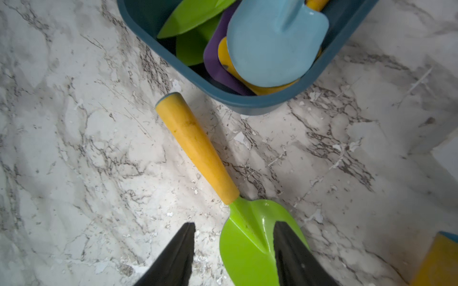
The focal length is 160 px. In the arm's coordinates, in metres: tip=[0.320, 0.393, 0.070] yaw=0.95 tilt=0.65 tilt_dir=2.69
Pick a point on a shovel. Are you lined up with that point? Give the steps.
Shovel: pixel (198, 149)
Going straight down, the gripper lands at: (237, 213)
Gap right in the image ≈ -0.032 m
Gap up in the image ≈ 0.051 m
Image right, in the arm's axes = (cos(yaw), sin(yaw)) = (cos(0.95), sin(0.95)) = (0.582, 0.813)
Image up, in the arm's axes = (-sin(yaw), cos(yaw)) = (-0.813, 0.582)
Move = gap right × image right + gap up × image up = -0.032 × (0.582, 0.813) + 0.051 × (-0.813, 0.582) = (-0.060, 0.004) m
Goal = tip + move = (0.320, 0.393) + (-0.060, 0.004) = (0.260, 0.397) m
Length of the move = √((-0.060)² + 0.004²) = 0.060 m
Lined up (within 0.02 m)? 0.060 ≥ 0.02, so no
